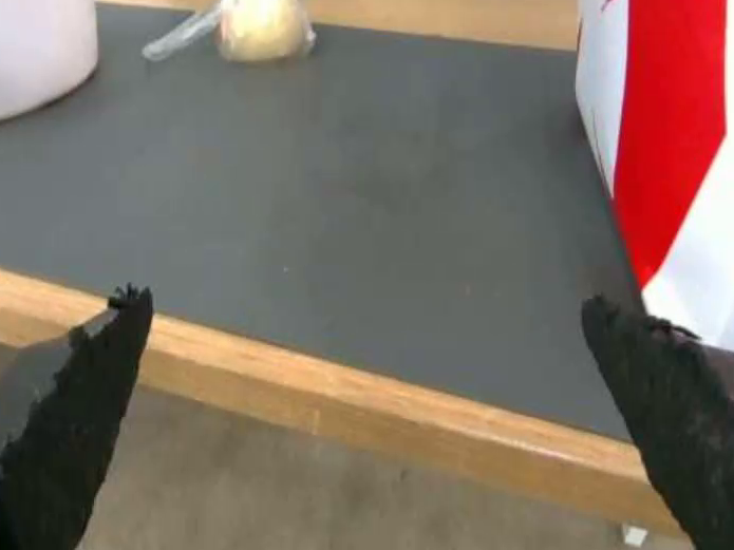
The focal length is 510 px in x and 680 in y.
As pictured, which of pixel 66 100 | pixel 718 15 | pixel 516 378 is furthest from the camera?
pixel 66 100

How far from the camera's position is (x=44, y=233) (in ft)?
0.986

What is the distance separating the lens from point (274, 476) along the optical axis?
111.9 centimetres

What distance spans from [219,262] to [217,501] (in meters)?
0.894

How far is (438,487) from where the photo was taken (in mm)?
1131

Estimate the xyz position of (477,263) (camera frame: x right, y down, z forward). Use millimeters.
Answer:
(62, -4, 303)

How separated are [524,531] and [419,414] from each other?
0.957 meters

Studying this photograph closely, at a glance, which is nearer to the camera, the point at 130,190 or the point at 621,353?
the point at 621,353

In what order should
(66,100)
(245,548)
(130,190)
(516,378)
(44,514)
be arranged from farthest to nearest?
(245,548), (66,100), (130,190), (516,378), (44,514)

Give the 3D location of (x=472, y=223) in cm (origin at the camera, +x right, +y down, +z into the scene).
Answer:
(6.4, -2.3, 32.9)

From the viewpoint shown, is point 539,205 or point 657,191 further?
point 539,205

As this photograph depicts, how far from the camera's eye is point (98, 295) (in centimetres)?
26.6

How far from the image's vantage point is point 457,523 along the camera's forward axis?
107.4 cm

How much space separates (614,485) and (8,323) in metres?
0.308

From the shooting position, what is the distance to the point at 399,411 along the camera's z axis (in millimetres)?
237

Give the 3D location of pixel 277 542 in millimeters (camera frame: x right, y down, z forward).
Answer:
(-183, 407, 1016)

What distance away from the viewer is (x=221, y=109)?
42.6 centimetres

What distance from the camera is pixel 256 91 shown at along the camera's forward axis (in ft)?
1.482

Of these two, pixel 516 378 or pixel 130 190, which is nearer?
pixel 516 378

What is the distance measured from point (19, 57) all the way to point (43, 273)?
7.21 inches

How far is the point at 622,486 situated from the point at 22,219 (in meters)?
0.349

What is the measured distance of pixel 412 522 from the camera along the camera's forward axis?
1069 mm

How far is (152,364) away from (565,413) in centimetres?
19.9
